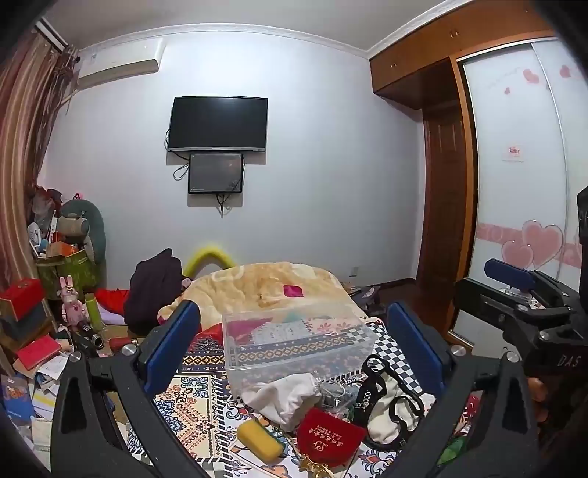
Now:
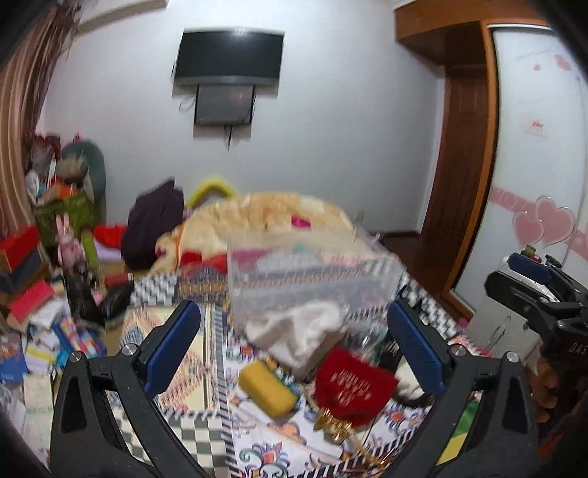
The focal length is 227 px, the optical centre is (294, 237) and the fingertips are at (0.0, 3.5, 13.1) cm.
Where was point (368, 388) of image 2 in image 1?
[339, 438]
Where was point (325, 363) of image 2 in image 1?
[304, 420]
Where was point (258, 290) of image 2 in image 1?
[252, 362]
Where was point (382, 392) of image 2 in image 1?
[351, 440]
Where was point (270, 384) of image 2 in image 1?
[263, 437]
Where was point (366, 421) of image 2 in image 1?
[340, 463]
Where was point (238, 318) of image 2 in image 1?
[235, 386]
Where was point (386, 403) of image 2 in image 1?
[357, 449]
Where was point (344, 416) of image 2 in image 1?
[320, 459]
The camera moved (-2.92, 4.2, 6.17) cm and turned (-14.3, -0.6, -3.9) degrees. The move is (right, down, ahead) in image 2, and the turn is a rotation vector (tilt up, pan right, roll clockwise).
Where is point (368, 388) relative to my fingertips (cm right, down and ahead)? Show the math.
Same point in image 1: (339, 438)
Lens distortion: too large to triangulate
Depth by eye ≈ 17.2 cm
Right of the camera ≈ 7.0 cm
Down from the camera ≈ 14.3 cm
From the fingertips = (right, down, depth) − fingertips = (7.0, 14.3, 17.2) − (0.0, 3.5, 13.1) = (7.0, 10.8, 4.1) cm
Is that point where the fingertips would close? no
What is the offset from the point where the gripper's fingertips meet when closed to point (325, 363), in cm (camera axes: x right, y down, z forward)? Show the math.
Same point in image 1: (304, 420)
Lens distortion: too large to triangulate
Depth by eye ≈ 19.7 cm
Right of the camera ≈ 3.0 cm
Down from the camera ≈ 12.4 cm
From the fingertips = (right, down, depth) − fingertips = (3.0, 12.4, 19.7) − (0.0, 3.5, 13.1) = (3.0, 8.9, 6.6) cm
Is that point where the fingertips would close? no
